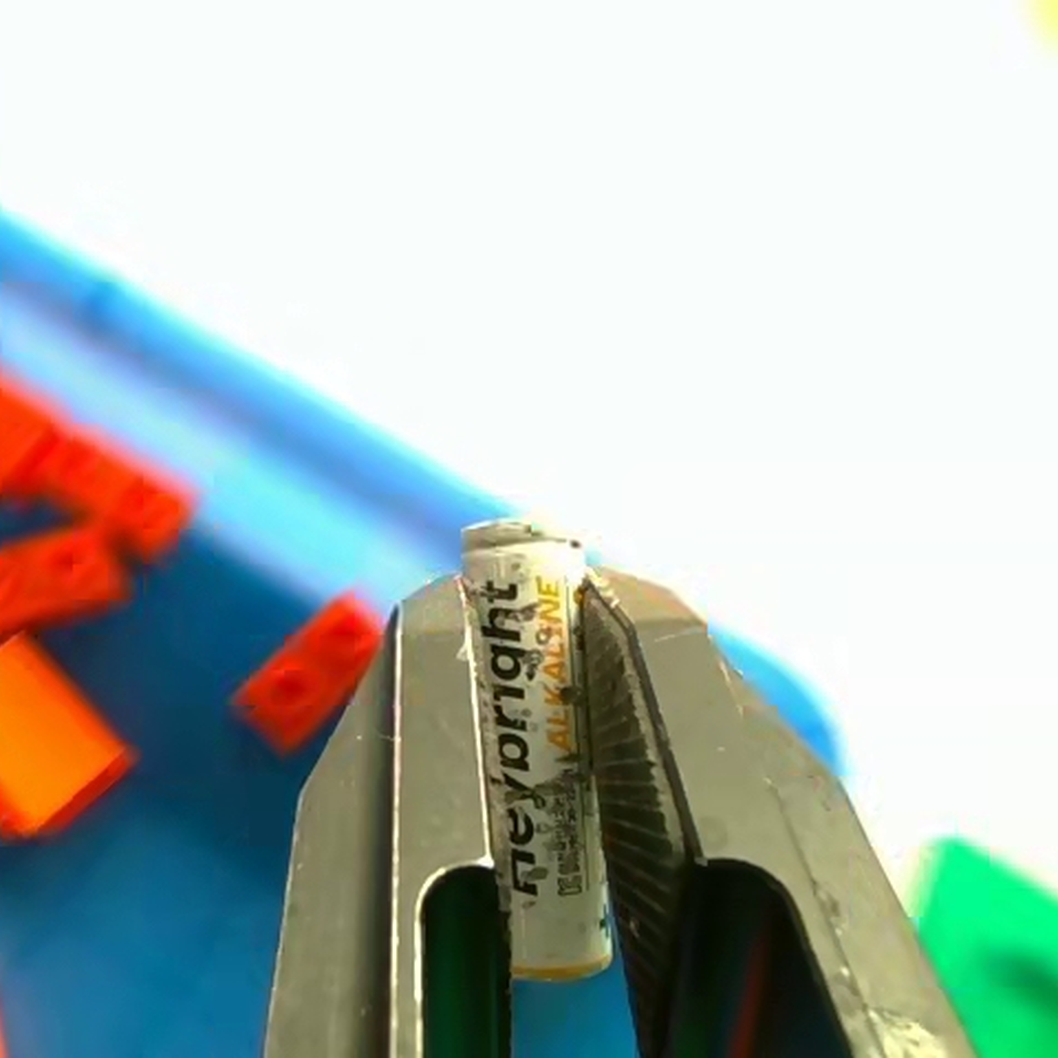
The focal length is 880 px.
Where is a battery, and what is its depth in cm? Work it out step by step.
Pixel: (527, 748)
Edges: (523, 522), (551, 977)
Apparent size = √((551 - 523)² + (977 - 522)²) = 456 px
True size ≈ 4.9 cm
Distance = focal length · true size / apparent size = 880 · 4.9 / 456 = 9.5 cm
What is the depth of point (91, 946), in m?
0.15
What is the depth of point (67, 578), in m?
0.17
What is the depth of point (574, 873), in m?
0.09
